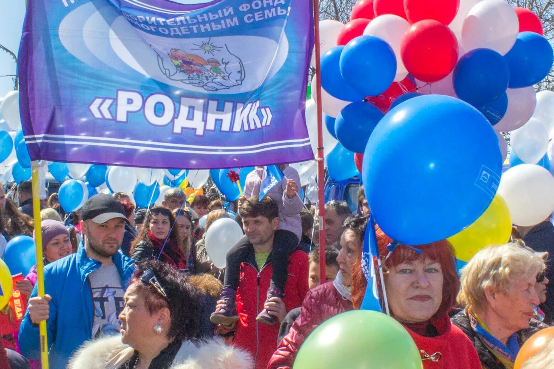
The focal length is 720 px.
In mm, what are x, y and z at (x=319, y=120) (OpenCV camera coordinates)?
(204, -302, 3406)

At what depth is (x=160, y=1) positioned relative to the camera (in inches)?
164

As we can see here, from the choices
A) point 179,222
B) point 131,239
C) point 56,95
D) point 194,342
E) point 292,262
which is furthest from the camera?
point 131,239

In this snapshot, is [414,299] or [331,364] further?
[414,299]

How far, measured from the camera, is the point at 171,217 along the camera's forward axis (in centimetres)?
629

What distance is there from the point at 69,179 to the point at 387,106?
9394mm

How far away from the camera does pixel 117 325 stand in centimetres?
438

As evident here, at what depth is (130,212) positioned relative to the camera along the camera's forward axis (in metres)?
10.3

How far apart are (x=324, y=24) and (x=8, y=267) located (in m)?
3.43

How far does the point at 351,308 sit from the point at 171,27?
1.91 meters

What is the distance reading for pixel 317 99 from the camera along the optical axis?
11.8 feet

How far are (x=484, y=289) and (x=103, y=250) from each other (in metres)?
2.51

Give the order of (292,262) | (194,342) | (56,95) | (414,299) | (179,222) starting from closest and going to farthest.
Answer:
(414,299)
(194,342)
(56,95)
(292,262)
(179,222)

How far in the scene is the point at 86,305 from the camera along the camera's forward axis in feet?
14.4

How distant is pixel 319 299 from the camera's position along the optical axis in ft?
10.6

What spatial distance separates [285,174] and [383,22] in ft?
12.6

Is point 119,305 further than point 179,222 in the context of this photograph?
No

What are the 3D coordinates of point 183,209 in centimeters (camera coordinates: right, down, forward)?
(-99, 28, 789)

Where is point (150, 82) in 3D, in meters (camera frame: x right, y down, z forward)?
(-0.67, -0.55, 4.04)

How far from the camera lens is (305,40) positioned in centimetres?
414

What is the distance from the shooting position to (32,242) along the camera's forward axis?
6201mm

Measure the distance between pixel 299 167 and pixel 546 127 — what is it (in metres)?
4.80

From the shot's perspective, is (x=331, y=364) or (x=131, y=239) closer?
(x=331, y=364)
